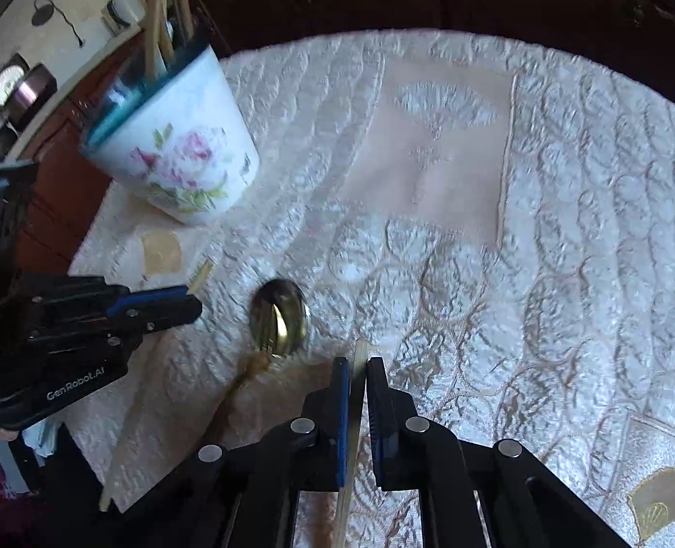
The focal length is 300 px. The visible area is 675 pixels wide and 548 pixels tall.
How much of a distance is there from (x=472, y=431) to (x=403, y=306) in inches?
2.65

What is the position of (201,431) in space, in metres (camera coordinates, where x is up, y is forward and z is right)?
(-0.088, 0.140, -0.079)

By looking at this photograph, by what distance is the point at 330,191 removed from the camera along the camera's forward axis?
0.608 feet

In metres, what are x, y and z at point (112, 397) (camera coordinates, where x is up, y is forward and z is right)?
(-0.093, 0.170, -0.179)

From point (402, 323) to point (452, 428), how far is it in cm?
5.4

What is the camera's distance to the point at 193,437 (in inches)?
5.50

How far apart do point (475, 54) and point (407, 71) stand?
54 mm

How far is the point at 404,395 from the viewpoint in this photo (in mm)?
92

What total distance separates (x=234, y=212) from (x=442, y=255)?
150mm

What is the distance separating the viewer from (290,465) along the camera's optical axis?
6.3 centimetres

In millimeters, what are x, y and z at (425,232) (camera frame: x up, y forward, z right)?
(23, 153, 47)

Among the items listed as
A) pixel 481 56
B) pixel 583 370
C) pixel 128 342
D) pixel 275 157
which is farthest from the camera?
pixel 275 157

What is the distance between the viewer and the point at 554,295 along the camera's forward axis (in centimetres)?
11.6

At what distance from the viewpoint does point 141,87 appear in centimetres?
17.5

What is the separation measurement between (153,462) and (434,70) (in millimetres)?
330

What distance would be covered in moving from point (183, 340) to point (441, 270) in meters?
0.161

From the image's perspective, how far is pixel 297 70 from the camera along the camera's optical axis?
22.3 centimetres

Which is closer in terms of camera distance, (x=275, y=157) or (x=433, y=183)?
(x=433, y=183)

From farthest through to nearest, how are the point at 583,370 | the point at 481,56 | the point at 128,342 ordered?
the point at 481,56 > the point at 128,342 > the point at 583,370

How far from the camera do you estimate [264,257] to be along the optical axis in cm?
17.9

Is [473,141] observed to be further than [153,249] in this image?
No

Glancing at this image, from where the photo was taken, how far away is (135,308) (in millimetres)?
138
